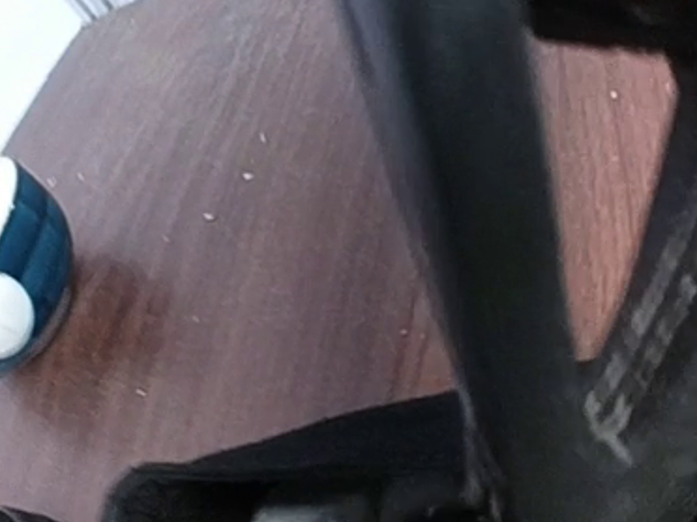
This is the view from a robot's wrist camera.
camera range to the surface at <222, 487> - 136 mm.
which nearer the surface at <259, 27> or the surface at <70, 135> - The surface at <259, 27>.
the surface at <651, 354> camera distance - 61 mm.
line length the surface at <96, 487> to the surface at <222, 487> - 125 mm.
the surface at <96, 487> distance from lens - 230 mm.
